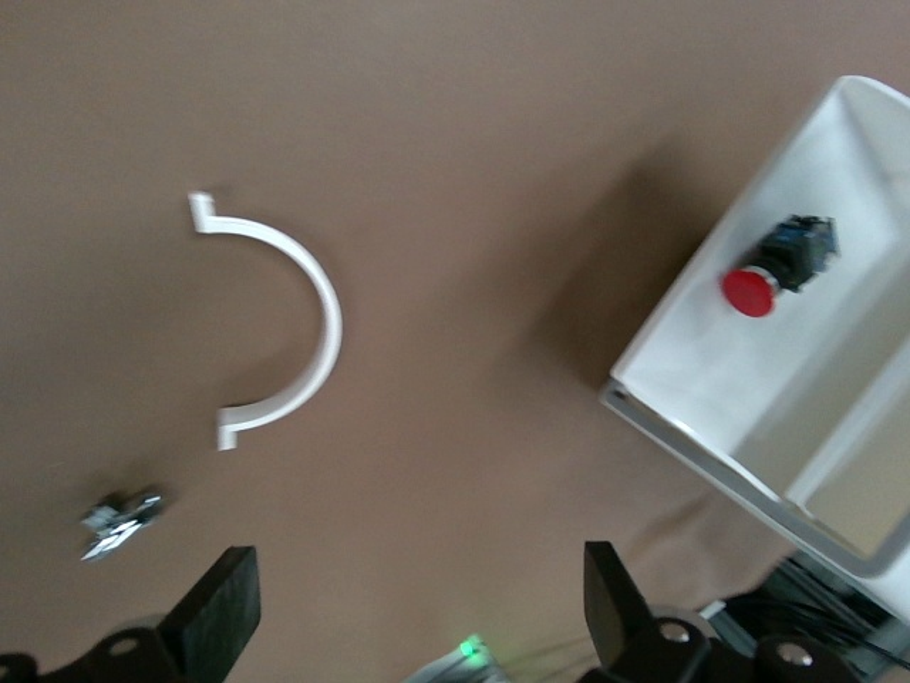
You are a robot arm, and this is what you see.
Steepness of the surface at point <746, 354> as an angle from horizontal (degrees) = 10
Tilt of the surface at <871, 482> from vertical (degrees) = 3
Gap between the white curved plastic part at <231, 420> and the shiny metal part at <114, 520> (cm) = 6.3
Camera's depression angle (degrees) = 60
